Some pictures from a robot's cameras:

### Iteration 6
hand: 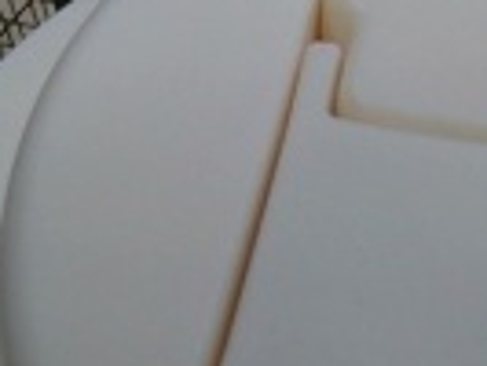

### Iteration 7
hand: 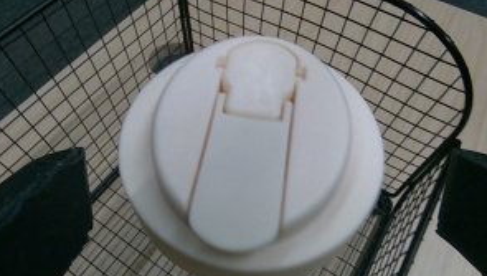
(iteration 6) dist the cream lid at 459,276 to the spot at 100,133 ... 2.9 centimetres.
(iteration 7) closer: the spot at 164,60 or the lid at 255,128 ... The lid at 255,128.
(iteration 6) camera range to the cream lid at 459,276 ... 5.1 centimetres.
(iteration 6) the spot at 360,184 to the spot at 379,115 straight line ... 0.7 centimetres.
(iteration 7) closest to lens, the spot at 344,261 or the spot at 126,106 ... The spot at 344,261.
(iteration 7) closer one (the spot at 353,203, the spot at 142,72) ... The spot at 353,203.
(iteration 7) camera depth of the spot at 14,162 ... 30.8 centimetres.
